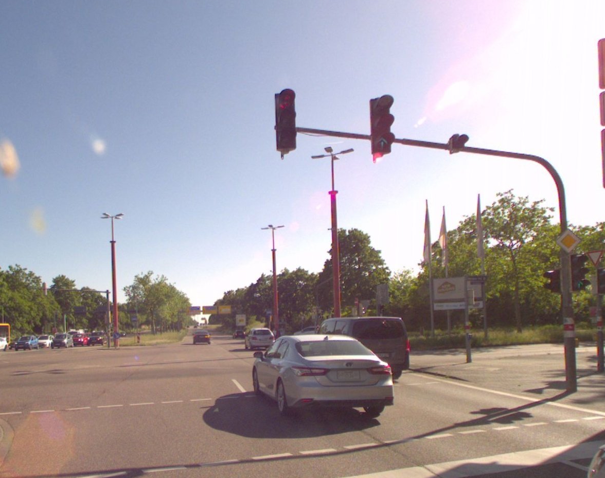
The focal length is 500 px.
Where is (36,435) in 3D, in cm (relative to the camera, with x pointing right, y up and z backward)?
(-396, -287, -651)

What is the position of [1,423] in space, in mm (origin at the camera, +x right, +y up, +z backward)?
(-5163, -3096, -7394)

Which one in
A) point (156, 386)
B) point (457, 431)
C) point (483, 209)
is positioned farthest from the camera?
point (483, 209)

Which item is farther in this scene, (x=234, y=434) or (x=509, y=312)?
(x=509, y=312)

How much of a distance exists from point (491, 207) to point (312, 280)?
121 feet

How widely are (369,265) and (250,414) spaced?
194 feet

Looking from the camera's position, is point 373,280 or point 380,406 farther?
point 373,280

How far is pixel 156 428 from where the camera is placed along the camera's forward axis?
741 centimetres

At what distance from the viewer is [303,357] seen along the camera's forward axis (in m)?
8.47

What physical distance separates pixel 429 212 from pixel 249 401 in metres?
30.3

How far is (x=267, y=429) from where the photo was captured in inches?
292

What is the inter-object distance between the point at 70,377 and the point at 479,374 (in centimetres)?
1280

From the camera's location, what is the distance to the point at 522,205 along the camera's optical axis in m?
42.0

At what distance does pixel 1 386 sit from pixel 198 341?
37.5 m

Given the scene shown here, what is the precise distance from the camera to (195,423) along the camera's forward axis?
790 cm

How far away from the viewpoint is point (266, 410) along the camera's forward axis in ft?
30.6

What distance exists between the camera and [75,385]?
12.7 metres

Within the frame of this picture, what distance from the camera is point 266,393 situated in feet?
34.1

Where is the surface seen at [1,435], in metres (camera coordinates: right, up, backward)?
(-4.51, -2.88, -6.41)

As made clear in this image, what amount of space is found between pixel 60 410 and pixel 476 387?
10287 mm

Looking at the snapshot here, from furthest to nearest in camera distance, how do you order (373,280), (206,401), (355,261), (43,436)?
(355,261)
(373,280)
(206,401)
(43,436)

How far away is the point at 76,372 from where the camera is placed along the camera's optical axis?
16.6 m
